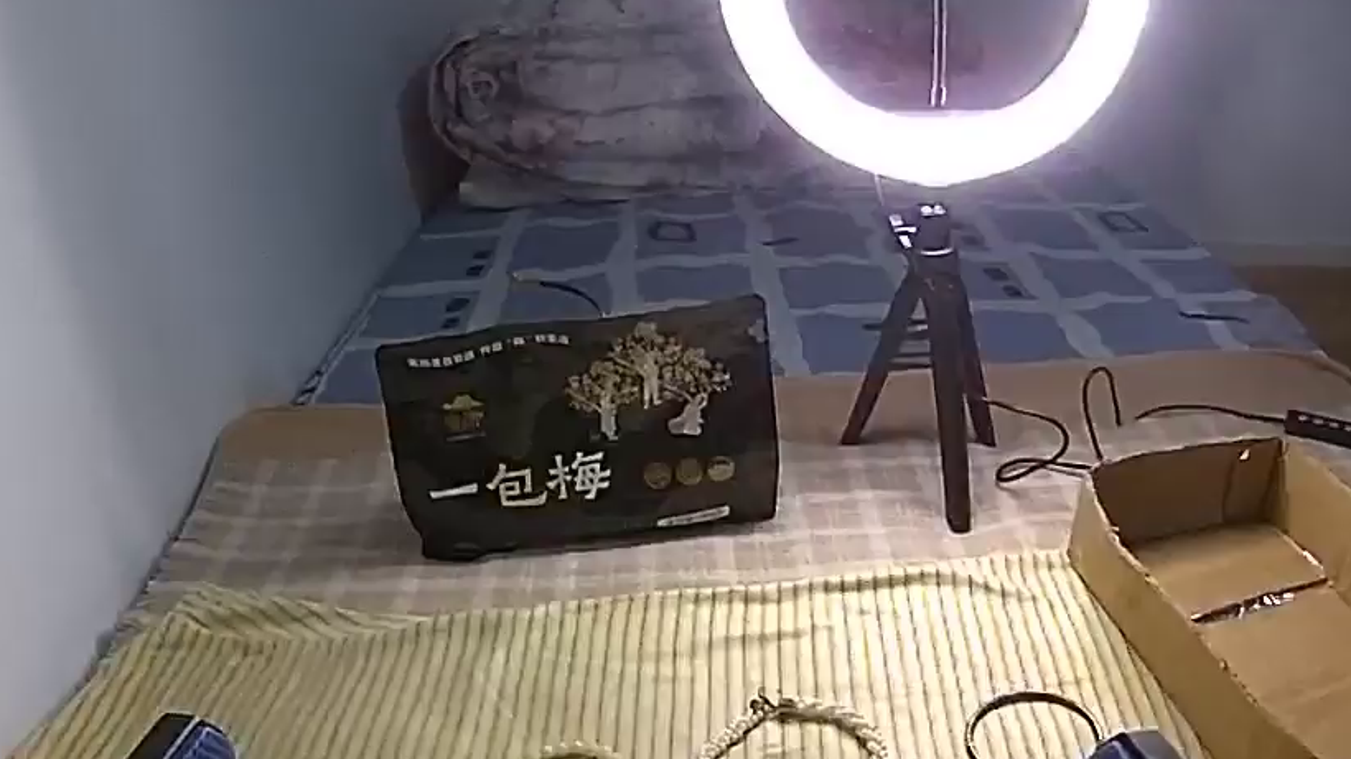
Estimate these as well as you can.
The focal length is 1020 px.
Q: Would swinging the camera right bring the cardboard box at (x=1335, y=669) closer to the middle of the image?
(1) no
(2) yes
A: (2)
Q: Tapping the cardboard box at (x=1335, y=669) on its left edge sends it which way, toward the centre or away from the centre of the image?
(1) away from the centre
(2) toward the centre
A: (1)
